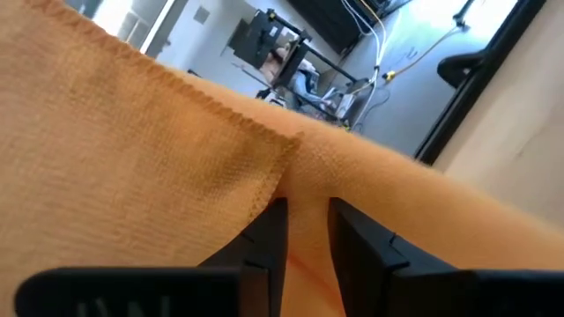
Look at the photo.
Question: Should the TCP slide left or right to align with the towel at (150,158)?
Answer: left

Question: In the gripper's frame of reference, is the towel up or down from the jaws' axis, and how much?
Answer: up: 21 millimeters

